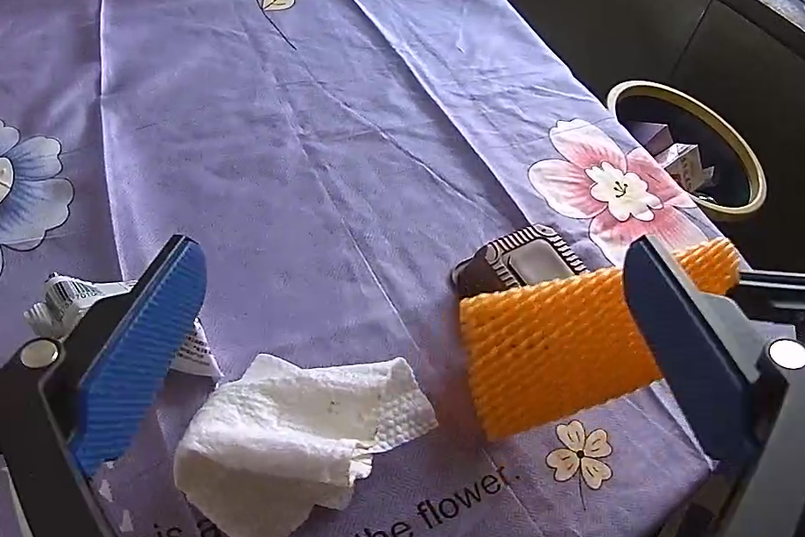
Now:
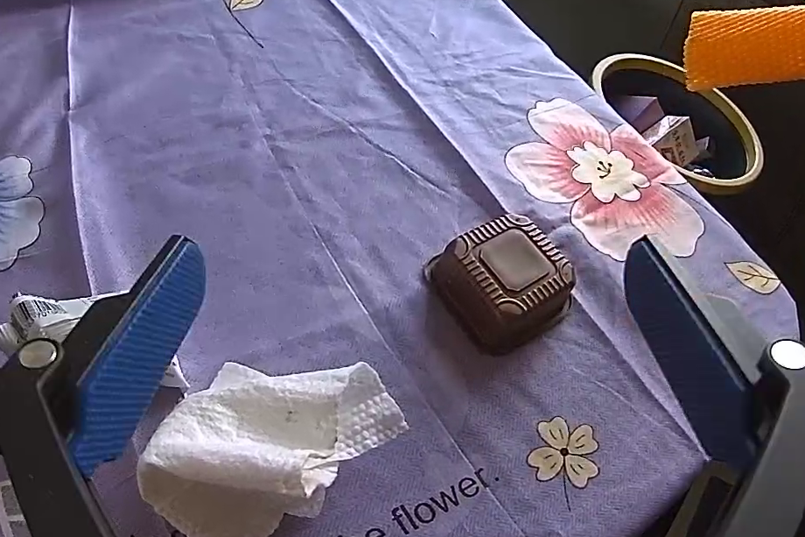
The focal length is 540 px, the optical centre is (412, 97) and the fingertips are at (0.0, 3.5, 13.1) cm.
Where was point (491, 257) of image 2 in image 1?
[519, 265]
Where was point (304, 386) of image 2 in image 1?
[346, 378]
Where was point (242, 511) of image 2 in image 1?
[277, 500]
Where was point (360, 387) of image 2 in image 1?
[394, 382]
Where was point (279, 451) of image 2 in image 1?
[325, 441]
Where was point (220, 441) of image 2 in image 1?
[261, 429]
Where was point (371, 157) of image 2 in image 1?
[401, 162]
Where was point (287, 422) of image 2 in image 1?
[329, 413]
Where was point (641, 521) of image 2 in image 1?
[651, 524]
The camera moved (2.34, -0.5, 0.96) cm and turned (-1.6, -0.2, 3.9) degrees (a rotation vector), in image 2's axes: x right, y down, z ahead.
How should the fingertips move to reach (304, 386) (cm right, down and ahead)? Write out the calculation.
Match in image 1: (346, 378)
Lens distortion: too large to triangulate
Depth ≈ 17.9 cm
Right of the camera ≈ -4.1 cm
Down from the camera ≈ 10.8 cm
Offset = (right, down, depth) − fingertips = (-4.1, 10.8, 17.9) − (0.0, 3.5, 13.1) = (-4.1, 7.3, 4.8) cm
Between the fingers? no
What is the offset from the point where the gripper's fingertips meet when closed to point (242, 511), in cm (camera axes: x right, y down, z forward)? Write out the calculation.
Match in image 1: (277, 500)
Lens distortion: too large to triangulate
Depth ≈ 14.8 cm
Right of the camera ≈ -6.3 cm
Down from the camera ≈ 15.2 cm
Offset = (right, down, depth) − fingertips = (-6.3, 15.2, 14.8) − (0.0, 3.5, 13.1) = (-6.3, 11.7, 1.7) cm
Between the fingers? no
